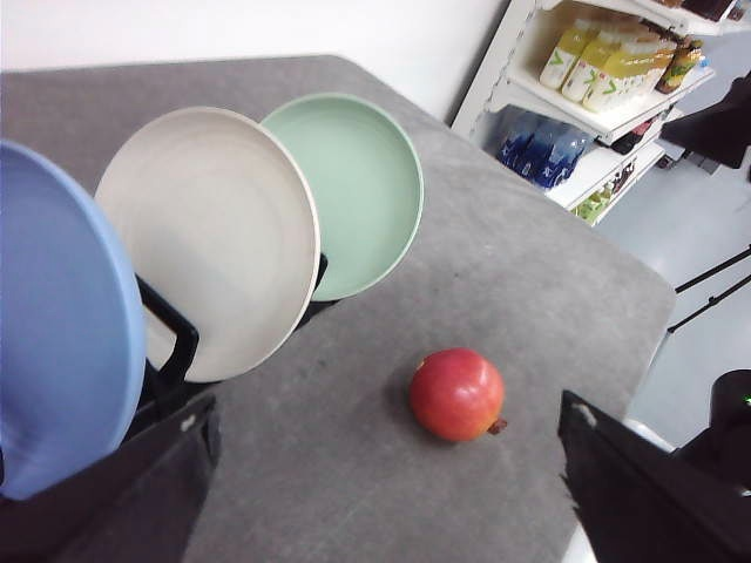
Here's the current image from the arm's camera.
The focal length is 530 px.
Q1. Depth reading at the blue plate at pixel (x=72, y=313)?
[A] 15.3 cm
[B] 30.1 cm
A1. B

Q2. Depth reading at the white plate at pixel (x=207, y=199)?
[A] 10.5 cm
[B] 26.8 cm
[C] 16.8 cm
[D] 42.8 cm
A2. D

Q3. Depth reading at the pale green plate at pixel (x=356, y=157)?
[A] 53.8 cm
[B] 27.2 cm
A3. A

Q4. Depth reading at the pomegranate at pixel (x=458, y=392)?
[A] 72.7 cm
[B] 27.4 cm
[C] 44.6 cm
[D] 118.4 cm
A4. C

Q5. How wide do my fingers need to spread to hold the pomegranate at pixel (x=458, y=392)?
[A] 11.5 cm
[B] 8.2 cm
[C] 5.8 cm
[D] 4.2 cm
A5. B

